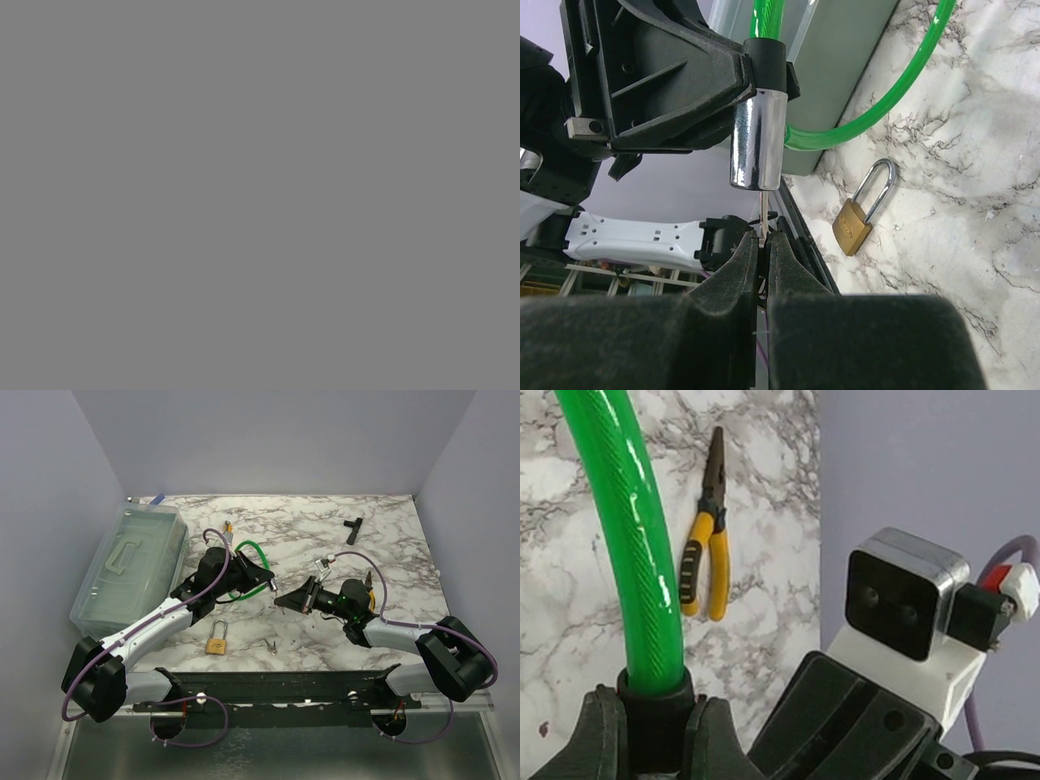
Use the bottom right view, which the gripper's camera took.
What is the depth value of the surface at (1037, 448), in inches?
26.6in

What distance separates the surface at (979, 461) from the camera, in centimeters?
69.8cm

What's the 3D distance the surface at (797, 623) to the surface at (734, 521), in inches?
7.1in

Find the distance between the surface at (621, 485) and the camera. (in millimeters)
115mm

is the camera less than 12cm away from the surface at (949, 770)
no

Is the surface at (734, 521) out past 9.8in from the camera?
yes

